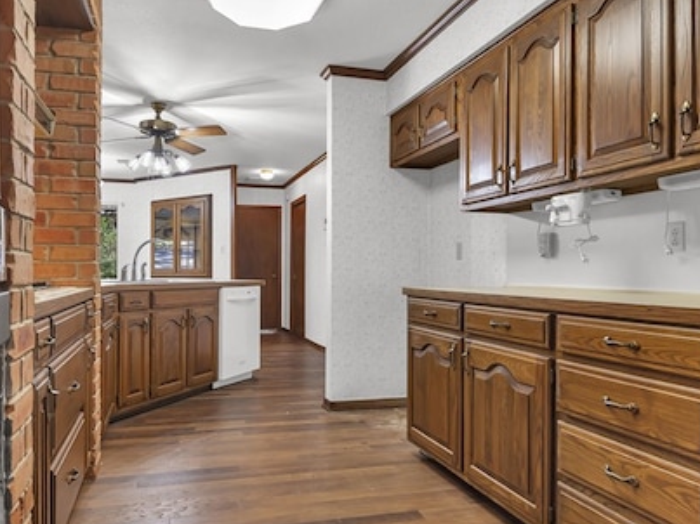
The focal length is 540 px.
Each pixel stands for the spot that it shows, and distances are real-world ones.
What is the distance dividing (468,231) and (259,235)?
17.6 feet

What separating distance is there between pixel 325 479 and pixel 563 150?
1773mm

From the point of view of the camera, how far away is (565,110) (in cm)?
227

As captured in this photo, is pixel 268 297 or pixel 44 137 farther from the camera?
pixel 268 297

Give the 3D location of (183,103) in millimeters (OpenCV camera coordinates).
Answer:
(-1385, -1313, 4300)

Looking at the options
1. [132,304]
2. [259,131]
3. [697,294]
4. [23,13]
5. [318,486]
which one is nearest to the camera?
[23,13]

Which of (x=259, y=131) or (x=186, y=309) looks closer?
(x=186, y=309)

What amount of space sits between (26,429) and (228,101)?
3.52m

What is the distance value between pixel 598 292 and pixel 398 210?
1.74m

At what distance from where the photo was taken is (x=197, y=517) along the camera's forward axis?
2048 mm

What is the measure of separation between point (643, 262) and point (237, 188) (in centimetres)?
603

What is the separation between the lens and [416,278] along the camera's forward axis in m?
3.87

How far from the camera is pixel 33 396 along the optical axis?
1320 millimetres

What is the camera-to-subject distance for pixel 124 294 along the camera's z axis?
332 cm

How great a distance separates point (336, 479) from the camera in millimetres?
2485

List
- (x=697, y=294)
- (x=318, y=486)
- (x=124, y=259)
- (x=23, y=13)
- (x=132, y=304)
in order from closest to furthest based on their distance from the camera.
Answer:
(x=23, y=13) < (x=697, y=294) < (x=318, y=486) < (x=132, y=304) < (x=124, y=259)

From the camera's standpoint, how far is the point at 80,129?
90.3 inches

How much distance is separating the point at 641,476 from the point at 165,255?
707 cm

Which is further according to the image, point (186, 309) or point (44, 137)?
point (186, 309)

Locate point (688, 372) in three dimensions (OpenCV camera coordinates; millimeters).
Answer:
(854, 280, 1458)

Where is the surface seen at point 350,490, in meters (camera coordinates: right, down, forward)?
(-0.01, 1.00, 2.38)

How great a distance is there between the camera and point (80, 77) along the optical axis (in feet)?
7.59

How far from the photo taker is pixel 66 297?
1688mm
